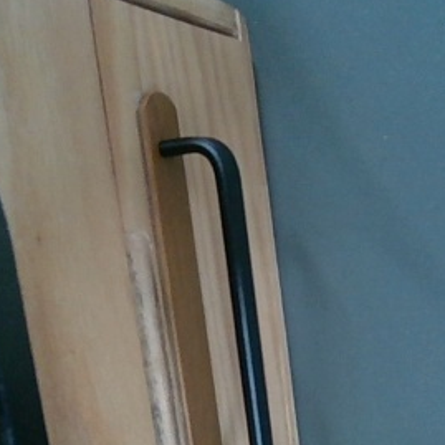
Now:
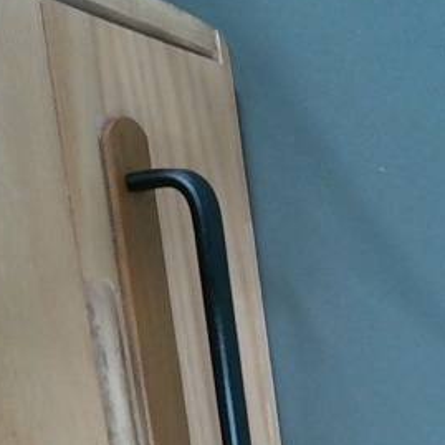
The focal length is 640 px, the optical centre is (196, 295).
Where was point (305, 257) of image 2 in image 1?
[315, 217]
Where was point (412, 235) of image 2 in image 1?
[411, 197]
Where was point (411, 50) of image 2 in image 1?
[412, 28]
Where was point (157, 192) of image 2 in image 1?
[185, 157]
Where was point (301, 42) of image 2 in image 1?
[314, 20]
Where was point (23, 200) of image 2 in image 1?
[77, 164]
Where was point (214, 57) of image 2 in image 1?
[234, 34]
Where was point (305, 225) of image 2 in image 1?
[315, 188]
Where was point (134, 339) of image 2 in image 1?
[165, 283]
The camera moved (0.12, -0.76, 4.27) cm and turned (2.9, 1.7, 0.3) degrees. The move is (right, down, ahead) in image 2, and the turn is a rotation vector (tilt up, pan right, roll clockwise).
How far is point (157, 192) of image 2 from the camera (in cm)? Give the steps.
In image 1: (185, 157)
Lens distortion: small
Without the rotation = (185, 157) rotated by (-2.9, -1.7, -0.3) degrees = (166, 191)
Shift in x = 166 - 157 = 9 px, too small to triangulate
Depth ≈ 26.2 cm
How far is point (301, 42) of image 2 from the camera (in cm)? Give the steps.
In image 1: (314, 20)
Lens distortion: small
Without the rotation = (314, 20) rotated by (-2.9, -1.7, -0.3) degrees = (291, 58)
Shift in y = 58 - 42 = 16 px
Pixels from centre = 58 - 295 = -237 px
Depth = (focal length * move down - pixels from centre * move ahead) / shift = (640 * (-0.76) - (-237) * 4.27) / 16 = (-486.4 - (-1011.99)) / 16 = 525.59 / 16 = 32.8 cm
